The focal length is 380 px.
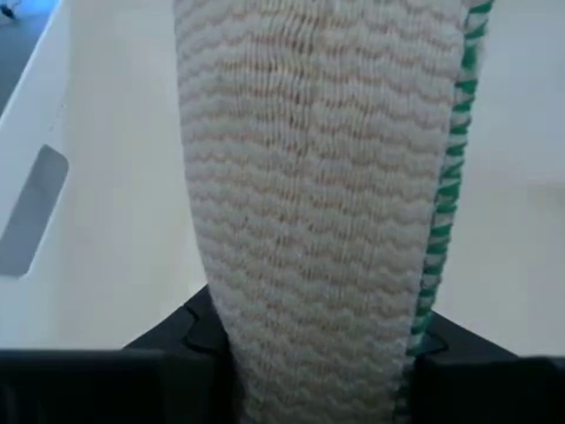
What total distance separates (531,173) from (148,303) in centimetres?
32.9

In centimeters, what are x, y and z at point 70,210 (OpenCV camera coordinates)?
(-14.0, -0.1, 23.8)

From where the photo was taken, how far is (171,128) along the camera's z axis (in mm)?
306

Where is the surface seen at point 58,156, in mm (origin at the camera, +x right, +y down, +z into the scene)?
(-141, -35, 227)

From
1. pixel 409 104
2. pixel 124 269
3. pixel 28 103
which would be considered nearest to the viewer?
pixel 409 104

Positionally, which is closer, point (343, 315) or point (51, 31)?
point (343, 315)

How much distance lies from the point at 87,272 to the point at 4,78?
2.047m

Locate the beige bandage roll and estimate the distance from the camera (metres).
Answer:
(321,177), 0.057 metres

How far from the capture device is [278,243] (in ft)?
0.198

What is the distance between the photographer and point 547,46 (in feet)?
0.711

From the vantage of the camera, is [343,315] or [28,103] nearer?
[343,315]

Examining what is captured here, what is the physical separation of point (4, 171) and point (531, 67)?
0.988 ft

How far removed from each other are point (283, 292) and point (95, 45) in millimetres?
246

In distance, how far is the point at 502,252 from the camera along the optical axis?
1.079 ft

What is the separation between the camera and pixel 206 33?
0.203 feet

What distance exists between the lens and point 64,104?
22.5 centimetres

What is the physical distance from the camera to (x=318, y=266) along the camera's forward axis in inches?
2.36

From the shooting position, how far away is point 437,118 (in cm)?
5.6
